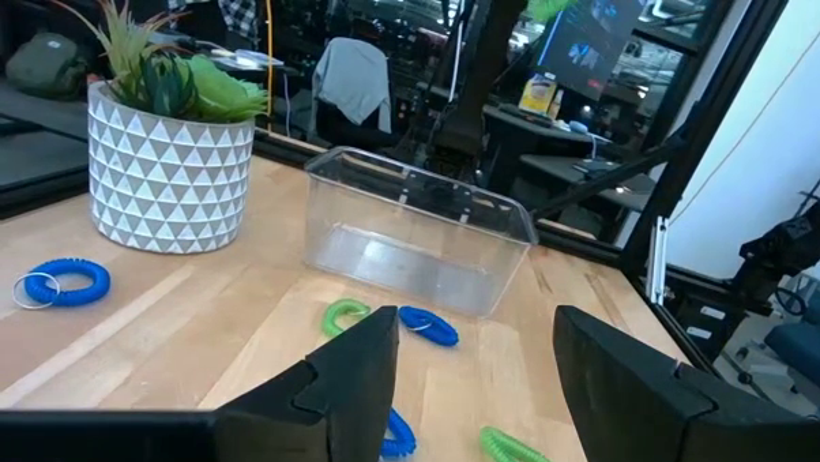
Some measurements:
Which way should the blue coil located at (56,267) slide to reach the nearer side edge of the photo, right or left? left
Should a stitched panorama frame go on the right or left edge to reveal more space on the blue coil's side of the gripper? left
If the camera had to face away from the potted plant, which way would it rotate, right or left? right
